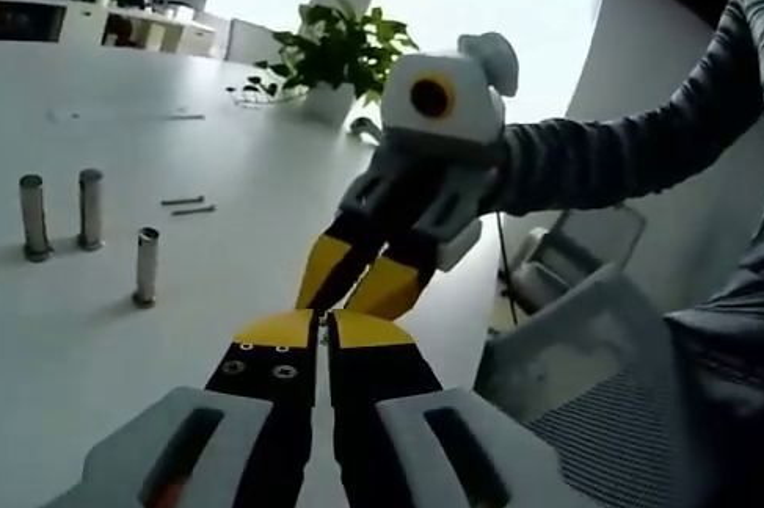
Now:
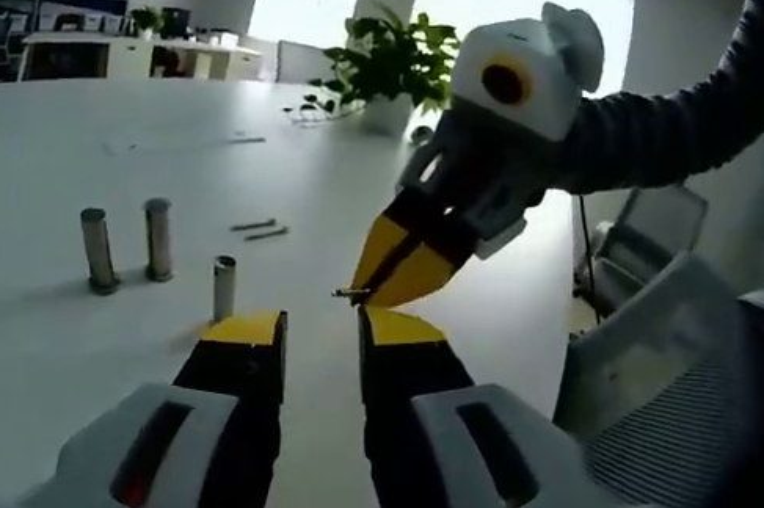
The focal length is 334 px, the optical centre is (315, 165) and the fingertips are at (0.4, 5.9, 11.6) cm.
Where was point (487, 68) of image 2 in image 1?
[416, 83]
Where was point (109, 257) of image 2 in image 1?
[43, 225]
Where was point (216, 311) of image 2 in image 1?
[139, 283]
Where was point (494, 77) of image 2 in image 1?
[422, 93]
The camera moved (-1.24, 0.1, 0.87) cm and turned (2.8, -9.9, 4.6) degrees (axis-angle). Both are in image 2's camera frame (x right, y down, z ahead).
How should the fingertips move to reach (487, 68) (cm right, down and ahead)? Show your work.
Match in image 1: (416, 83)
Lens distortion: too large to triangulate
Depth by eye ≈ 14.4 cm
Right of the camera ≈ 8.5 cm
Down from the camera ≈ -4.8 cm
From the fingertips = (right, down, depth) - fingertips = (8.5, -4.8, 14.4) - (0.4, 5.9, 11.6) = (8.1, -10.7, 2.8) cm
Between the fingers? no
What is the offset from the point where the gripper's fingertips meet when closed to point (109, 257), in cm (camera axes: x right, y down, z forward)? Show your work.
Match in image 1: (43, 225)
Lens distortion: too large to triangulate
Depth by eye ≈ 20.0 cm
Right of the camera ≈ -14.9 cm
Down from the camera ≈ 6.7 cm
From the fingertips = (right, down, depth) - fingertips = (-14.9, 6.7, 20.0) - (0.4, 5.9, 11.6) = (-15.3, 0.8, 8.4) cm
Between the fingers? no
